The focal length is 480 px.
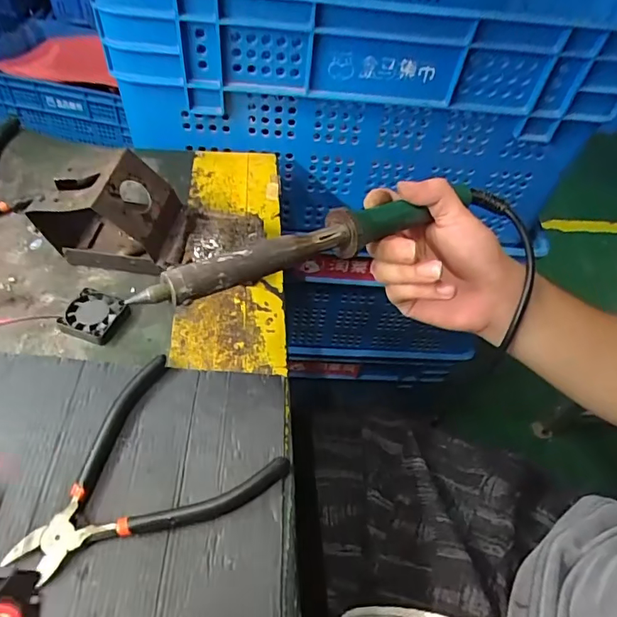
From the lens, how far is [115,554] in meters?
0.28

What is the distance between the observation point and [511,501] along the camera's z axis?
408 millimetres

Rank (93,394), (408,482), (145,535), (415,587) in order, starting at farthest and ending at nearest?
(408,482), (415,587), (93,394), (145,535)

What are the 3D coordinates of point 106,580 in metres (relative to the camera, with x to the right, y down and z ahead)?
(-0.113, 0.152, 0.268)

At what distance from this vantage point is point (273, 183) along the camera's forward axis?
510mm

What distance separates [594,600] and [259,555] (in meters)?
0.23

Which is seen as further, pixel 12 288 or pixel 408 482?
pixel 408 482

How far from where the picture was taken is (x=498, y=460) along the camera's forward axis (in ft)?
1.51

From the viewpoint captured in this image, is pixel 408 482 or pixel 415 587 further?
pixel 408 482

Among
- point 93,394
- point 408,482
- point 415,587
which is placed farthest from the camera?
point 408,482

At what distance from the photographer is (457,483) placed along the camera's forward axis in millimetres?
435

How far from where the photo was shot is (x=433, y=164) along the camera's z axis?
58.8 cm

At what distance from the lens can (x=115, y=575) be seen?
0.887 feet

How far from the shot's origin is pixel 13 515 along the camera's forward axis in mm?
283

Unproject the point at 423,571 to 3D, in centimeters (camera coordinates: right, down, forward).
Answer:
(9.1, 20.8, 38.0)

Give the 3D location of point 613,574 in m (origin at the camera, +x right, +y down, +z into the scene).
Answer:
(0.211, 0.184, 0.332)

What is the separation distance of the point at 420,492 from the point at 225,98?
43.7cm

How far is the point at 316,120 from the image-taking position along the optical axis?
0.54 meters

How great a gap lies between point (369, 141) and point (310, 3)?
0.16 meters

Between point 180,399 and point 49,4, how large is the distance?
175.8 centimetres

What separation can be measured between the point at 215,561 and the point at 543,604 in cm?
23.1

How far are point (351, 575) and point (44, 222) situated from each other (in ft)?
1.27

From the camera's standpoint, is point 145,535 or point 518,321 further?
point 518,321
